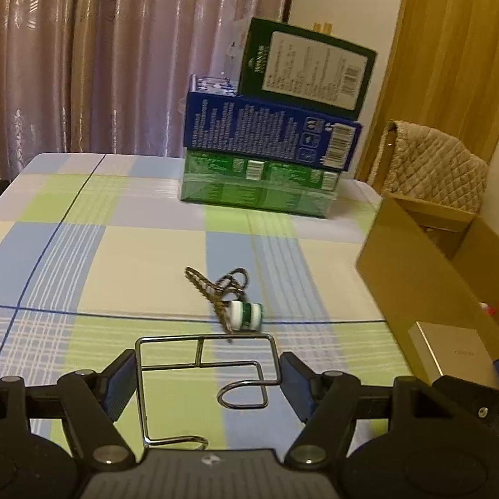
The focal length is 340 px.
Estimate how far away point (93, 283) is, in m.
0.384
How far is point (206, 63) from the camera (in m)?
1.227
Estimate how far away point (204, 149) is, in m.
0.494
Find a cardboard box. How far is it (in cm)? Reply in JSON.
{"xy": [415, 281], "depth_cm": 34.0}
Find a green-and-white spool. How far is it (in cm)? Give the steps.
Location: (244, 316)
Opposite edges: (228, 315), (262, 315)
Size in the image = 262 − 228 = 34 px
True size ≈ 3.6 cm
Distance = focal length × true size ÷ size in the image = 340 × 3.6 ÷ 34 = 36.0 cm
